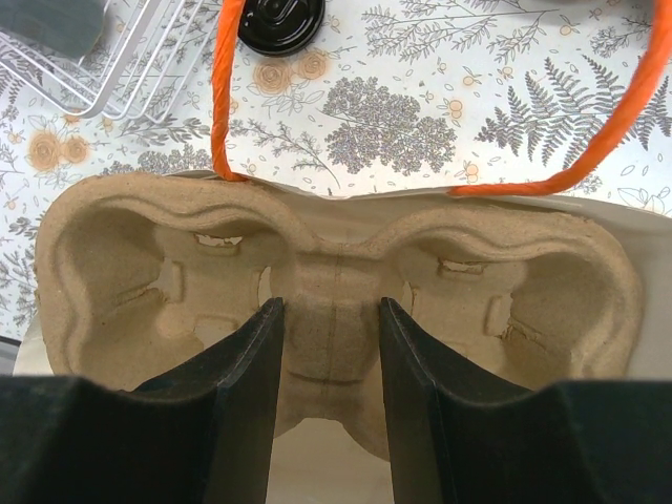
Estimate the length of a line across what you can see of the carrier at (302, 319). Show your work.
Real size ≈ 20.8 cm
Edges: (37, 297), (634, 347)
Size in pixels = sqrt((634 - 37)^2 + (347 - 297)^2) = 599 px
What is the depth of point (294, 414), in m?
0.155
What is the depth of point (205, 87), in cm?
41.8
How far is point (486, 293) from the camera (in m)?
0.172
